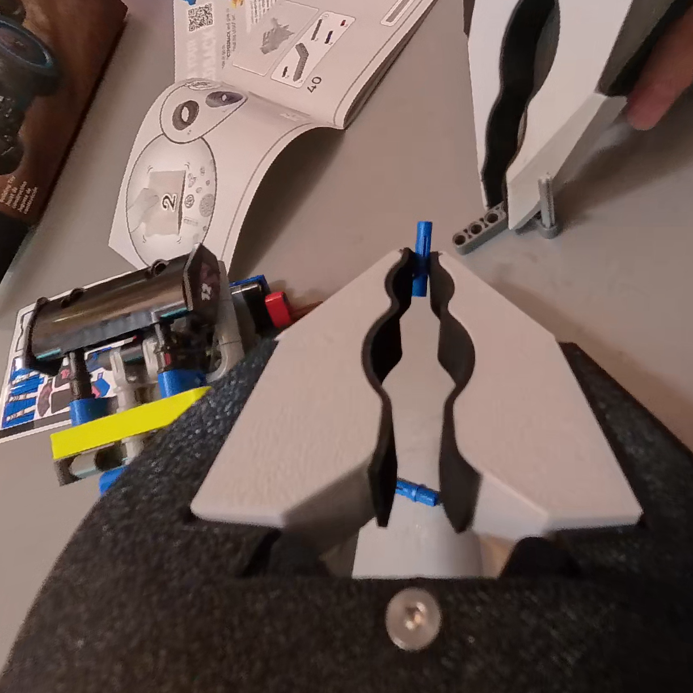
How far does the point at <331, 191> lie from the point of view of this shot? Tell me briefly.
Roughly 9.0 inches from the viewpoint.
Of the open instruction booklet at pixel <286, 66> and the light grey axle at pixel <546, 205>, is the latter farther from the camera? Reply YES or NO.
NO
What's the camera depth reading for the half-built car model at pixel <139, 349>? Tell me briefly.
Approximately 6.6 inches.
Pick the farther one: the point at <664, 495> or the sticker sheet at pixel <26, 396>. Tell me briefly.
That's the sticker sheet at pixel <26, 396>.
Give me the range from the camera to the point at <478, 376>. Tell me briefly.
Roughly 3.4 inches.
the point at <222, 165> or the point at <629, 112> nearer to camera
Tell me briefly.
Should be the point at <629, 112>.
Is the point at <336, 543> located more distant from the camera compared to the point at <618, 144>? Reply YES or NO.
NO
